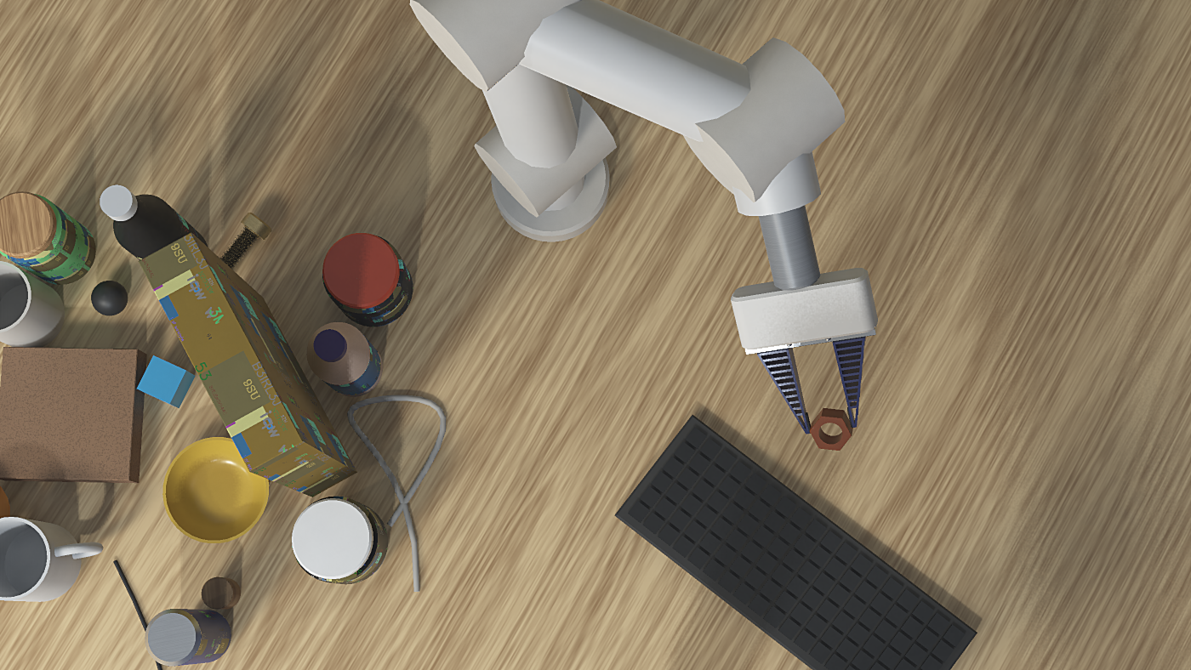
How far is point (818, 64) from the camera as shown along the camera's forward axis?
1811 millimetres

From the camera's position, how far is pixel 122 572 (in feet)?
5.672

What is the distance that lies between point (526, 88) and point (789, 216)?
244 mm

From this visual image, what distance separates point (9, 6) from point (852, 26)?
0.907 metres

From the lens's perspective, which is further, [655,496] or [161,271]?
[655,496]

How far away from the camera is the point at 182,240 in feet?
4.842

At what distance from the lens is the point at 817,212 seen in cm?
178.4

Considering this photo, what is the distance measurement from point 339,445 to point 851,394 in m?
0.538

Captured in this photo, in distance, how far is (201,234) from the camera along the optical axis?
178.9cm

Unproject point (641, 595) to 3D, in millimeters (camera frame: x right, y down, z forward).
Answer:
(47, 264, 1721)

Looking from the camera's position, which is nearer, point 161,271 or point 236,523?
point 161,271

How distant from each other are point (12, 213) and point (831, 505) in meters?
0.863

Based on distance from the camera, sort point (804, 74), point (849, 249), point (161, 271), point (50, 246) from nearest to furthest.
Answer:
point (804, 74), point (161, 271), point (50, 246), point (849, 249)

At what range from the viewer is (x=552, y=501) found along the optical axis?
1738 millimetres

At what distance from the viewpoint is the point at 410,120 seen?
180.7cm

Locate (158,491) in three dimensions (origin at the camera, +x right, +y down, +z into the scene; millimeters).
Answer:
(-448, 161, 1745)

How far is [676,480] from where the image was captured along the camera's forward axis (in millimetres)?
1726
